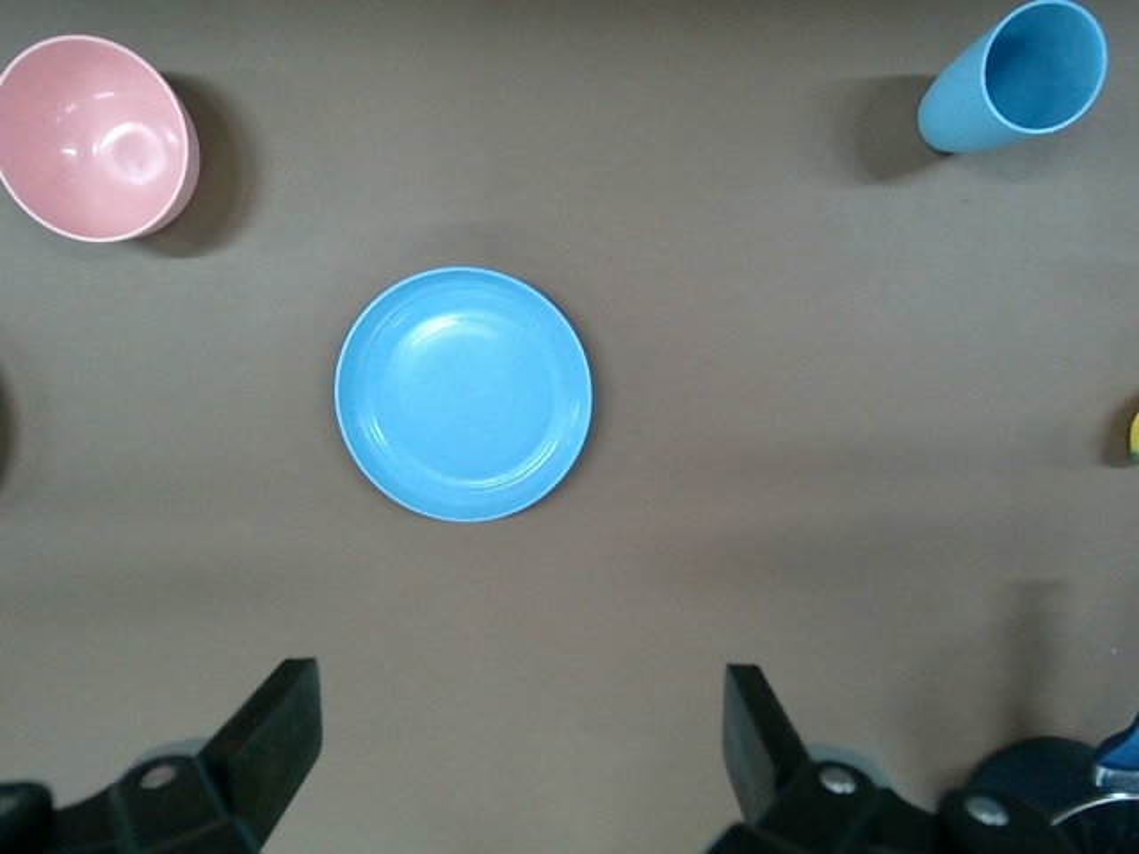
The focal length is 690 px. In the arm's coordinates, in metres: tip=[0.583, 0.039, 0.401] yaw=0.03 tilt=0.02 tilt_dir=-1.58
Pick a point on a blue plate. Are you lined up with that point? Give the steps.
Blue plate: at (465, 390)
Going straight down, the gripper lands at: (555, 440)
Error right in the image ≈ -0.072 m
Error up in the image ≈ 0.041 m
Image right, in the arm's axes = (cos(yaw), sin(yaw)) = (cos(0.03), sin(0.03)) = (1.000, 0.030)
Image up, in the arm's axes = (-sin(yaw), cos(yaw)) = (-0.030, 1.000)
Move = error right × image right + error up × image up = -0.072 × (1.000, 0.030) + 0.041 × (-0.030, 1.000) = (-0.073, 0.039) m
New position = tip + move = (0.583, 0.039) + (-0.073, 0.039) = (0.510, 0.078) m
Distance to move = √((-0.073)² + 0.039²) = 0.083 m
Lined up (within 0.02 m)? 0.083 ≥ 0.02, so no
